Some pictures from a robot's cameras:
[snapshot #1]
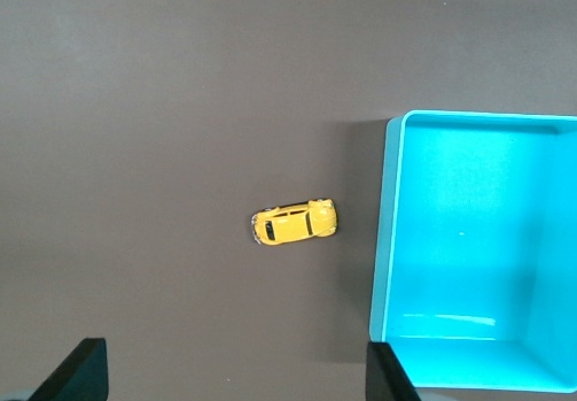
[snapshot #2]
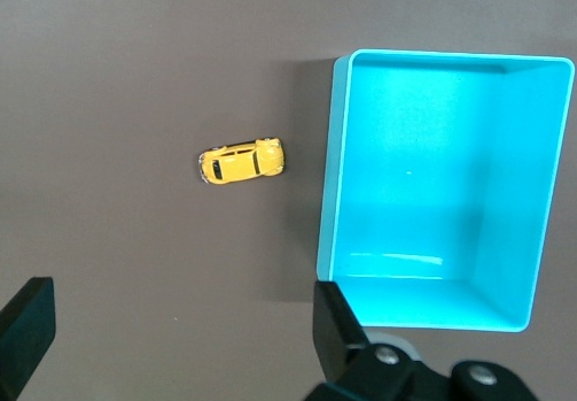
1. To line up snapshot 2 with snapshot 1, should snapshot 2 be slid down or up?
down
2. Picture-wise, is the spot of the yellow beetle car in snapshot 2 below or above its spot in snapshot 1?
above
